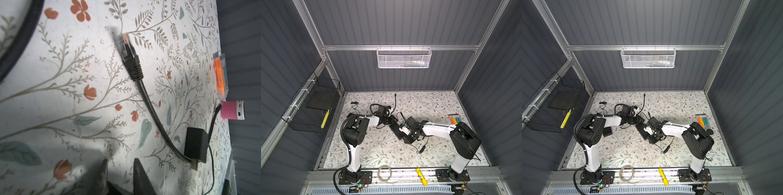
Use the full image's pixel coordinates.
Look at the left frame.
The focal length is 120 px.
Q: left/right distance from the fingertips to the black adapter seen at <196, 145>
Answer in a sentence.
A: The left-right offset of the black adapter seen at <196, 145> with respect to the end effector is 5.1 inches to the right.
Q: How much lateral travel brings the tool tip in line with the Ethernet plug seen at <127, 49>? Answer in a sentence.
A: To line the gripper up with the Ethernet plug seen at <127, 49>, it needs to move 0.3 inches to the right.
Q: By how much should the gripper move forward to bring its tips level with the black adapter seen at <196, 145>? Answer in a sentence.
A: Counting only the direction the gripper points, the black adapter seen at <196, 145> is ahead of the jaw tips by 3.2 inches.
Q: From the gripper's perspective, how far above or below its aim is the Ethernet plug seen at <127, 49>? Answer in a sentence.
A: Seen from the wrist camera, the Ethernet plug seen at <127, 49> sits off the gripper axis vertically, at 3.1 inches up.
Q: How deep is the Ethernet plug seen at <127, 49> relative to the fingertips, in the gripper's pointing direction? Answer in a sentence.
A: The approach-axis offset between the TCP and the Ethernet plug seen at <127, 49> is 2.1 inches.
